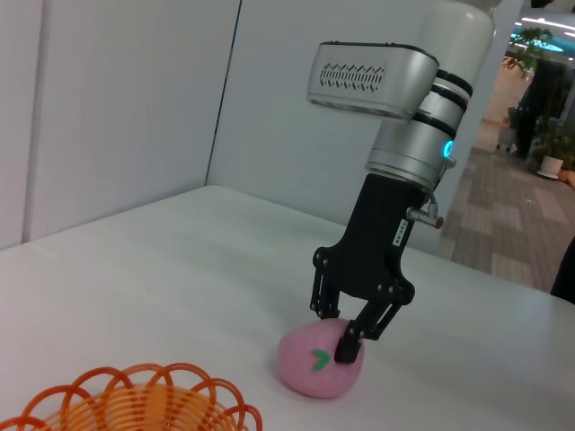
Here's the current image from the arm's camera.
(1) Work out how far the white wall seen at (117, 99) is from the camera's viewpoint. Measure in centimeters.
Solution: Roughly 61.5 cm.
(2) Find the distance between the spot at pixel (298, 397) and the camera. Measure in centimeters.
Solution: I'd estimate 41.2 cm.
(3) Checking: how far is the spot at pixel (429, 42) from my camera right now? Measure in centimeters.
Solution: The spot at pixel (429, 42) sits about 37.6 cm away.
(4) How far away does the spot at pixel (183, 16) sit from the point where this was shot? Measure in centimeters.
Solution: The spot at pixel (183, 16) sits about 68.7 cm away.
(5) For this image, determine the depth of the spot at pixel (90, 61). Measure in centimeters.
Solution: The spot at pixel (90, 61) sits about 55.9 cm away.
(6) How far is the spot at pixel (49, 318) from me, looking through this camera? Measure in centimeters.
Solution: 43.5 cm, roughly.
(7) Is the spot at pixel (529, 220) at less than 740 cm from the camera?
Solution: Yes.
